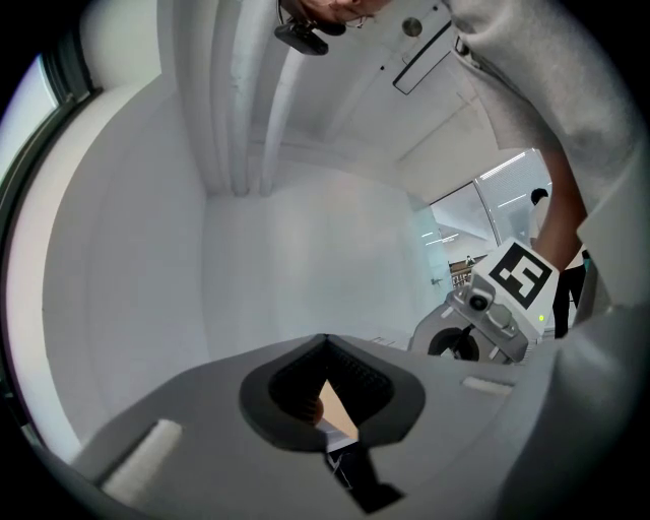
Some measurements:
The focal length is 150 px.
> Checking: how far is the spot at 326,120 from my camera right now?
146.7 centimeters.
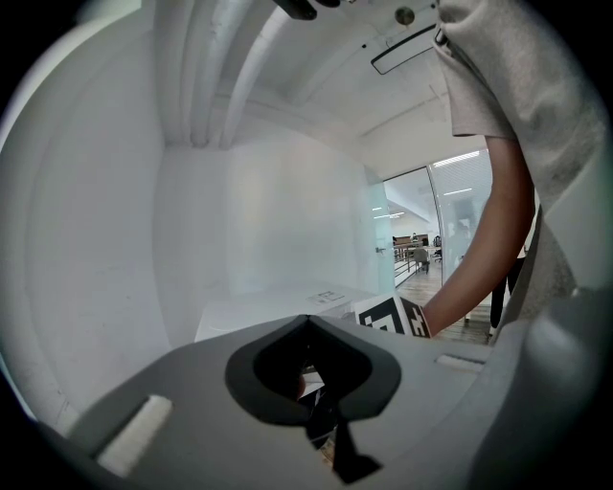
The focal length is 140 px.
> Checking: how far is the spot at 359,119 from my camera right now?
168.8 centimeters.
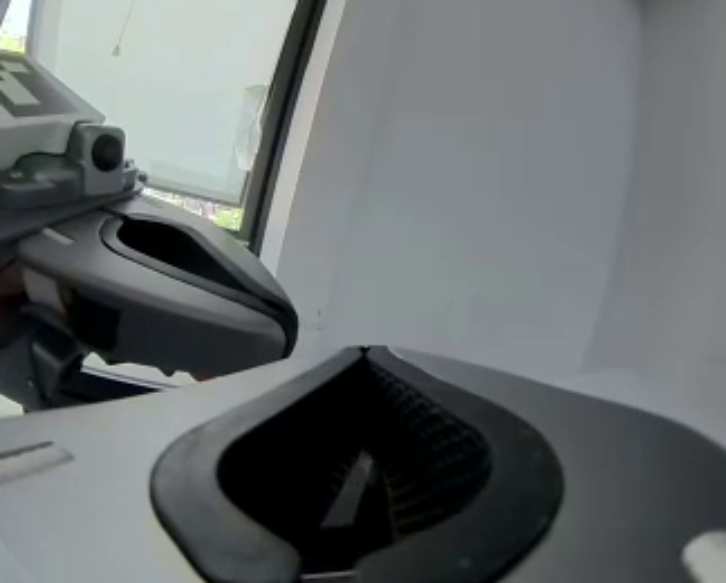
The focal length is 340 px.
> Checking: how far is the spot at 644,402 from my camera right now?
86.4 centimeters.
